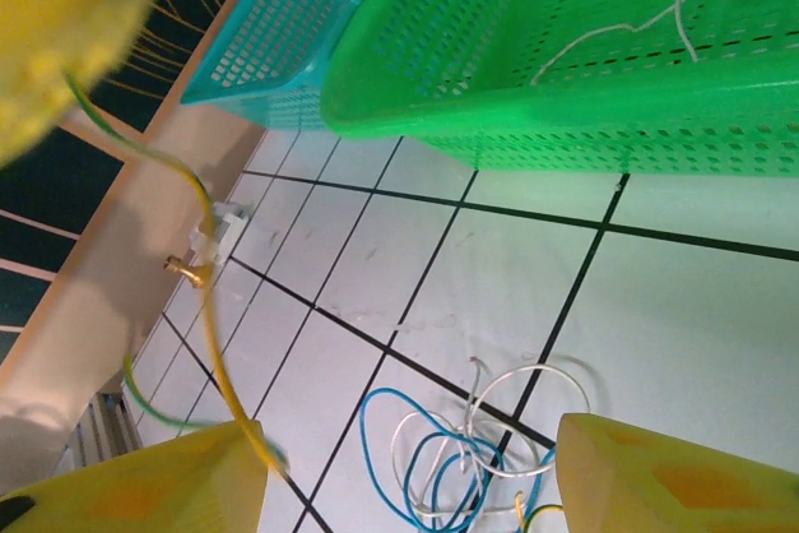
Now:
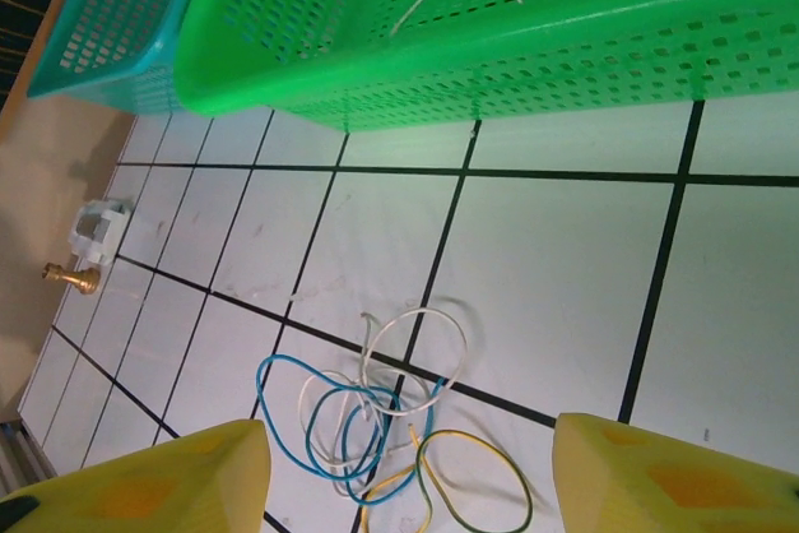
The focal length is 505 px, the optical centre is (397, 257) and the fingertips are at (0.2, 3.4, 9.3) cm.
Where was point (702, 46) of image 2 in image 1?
out of view
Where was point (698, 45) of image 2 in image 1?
out of view
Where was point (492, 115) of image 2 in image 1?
[637, 170]
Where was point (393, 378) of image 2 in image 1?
[498, 432]
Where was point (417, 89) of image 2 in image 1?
[558, 136]
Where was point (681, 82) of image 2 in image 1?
out of view
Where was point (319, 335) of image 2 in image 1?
[422, 372]
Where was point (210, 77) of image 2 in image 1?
[354, 102]
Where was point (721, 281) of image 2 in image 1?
out of view
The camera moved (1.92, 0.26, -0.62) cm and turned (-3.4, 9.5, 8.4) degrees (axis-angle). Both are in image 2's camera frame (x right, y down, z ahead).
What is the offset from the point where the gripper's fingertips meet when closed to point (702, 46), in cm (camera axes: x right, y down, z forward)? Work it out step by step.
Match in image 1: out of view, so can't triangulate
Depth ≈ 14.0 cm
Right of the camera ≈ 8.6 cm
Down from the camera ≈ -5.9 cm
From the fingertips = (right, down, depth) - fingertips = (8.6, -5.9, 14.0) - (0.2, 3.4, 9.3) = (8.4, -9.3, 4.7) cm
Between the fingers? no
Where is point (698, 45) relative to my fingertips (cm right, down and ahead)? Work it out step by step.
Match in image 1: out of view, so can't triangulate
Depth ≈ 14.0 cm
Right of the camera ≈ 8.5 cm
Down from the camera ≈ -6.0 cm
From the fingertips = (right, down, depth) - fingertips = (8.5, -6.0, 14.0) - (0.2, 3.4, 9.3) = (8.3, -9.4, 4.7) cm
Between the fingers? no
